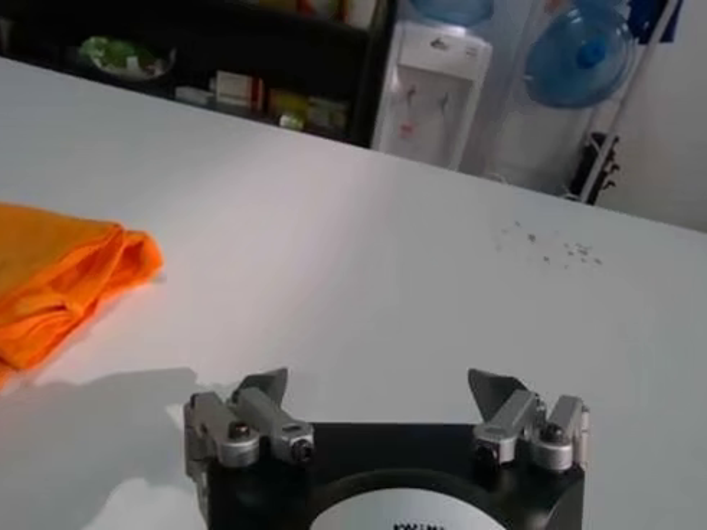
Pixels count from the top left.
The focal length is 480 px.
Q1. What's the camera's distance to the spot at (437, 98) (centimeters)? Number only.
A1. 148.1

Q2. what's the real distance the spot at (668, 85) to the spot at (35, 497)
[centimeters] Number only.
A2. 203.7

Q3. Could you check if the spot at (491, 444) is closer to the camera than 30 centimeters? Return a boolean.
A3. true

